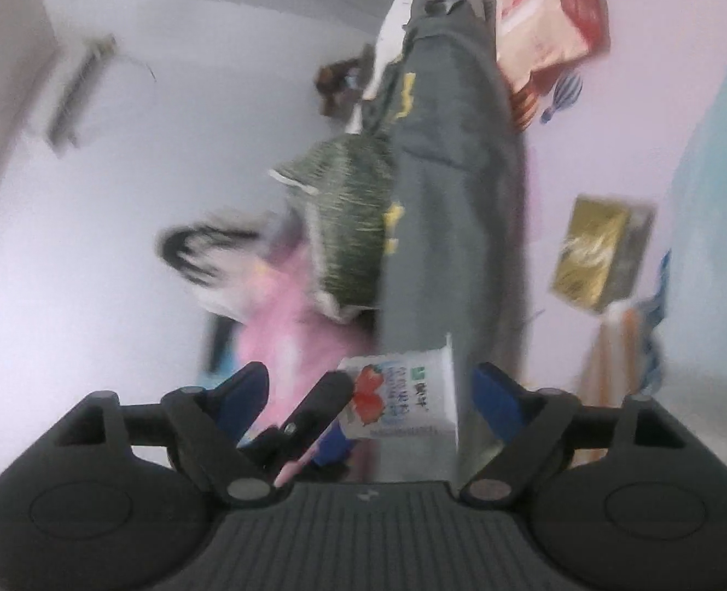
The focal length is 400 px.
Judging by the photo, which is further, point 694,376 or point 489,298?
point 489,298

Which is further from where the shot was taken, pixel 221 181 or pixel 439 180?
pixel 221 181

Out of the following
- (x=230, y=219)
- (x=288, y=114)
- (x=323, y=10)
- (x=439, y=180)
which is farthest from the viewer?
(x=288, y=114)

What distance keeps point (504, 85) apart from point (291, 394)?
45.1 centimetres

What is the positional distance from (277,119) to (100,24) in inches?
65.61

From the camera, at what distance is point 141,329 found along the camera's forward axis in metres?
2.24

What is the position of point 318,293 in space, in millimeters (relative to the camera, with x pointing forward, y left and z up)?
(557, 61, 3)

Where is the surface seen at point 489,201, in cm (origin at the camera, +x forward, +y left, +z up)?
(35.4, -11.4, 8.5)

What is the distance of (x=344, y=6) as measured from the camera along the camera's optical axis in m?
2.28

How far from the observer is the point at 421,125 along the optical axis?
0.43 meters

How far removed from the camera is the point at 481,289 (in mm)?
342

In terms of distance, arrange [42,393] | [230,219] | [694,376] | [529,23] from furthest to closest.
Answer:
1. [42,393]
2. [230,219]
3. [529,23]
4. [694,376]

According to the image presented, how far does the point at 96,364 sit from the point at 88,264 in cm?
62.0

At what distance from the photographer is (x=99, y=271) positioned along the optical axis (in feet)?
7.16

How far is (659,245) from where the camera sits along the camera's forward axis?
212mm

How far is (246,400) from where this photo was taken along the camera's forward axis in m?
0.10

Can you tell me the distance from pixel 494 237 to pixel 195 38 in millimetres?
2989

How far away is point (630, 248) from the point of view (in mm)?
222

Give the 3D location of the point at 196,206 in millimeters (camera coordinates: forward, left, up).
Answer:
(2450, 1074, 562)

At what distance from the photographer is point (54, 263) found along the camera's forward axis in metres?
2.08

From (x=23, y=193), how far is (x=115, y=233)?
84.0cm

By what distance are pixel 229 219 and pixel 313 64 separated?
1.79m

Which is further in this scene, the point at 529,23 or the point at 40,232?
the point at 40,232
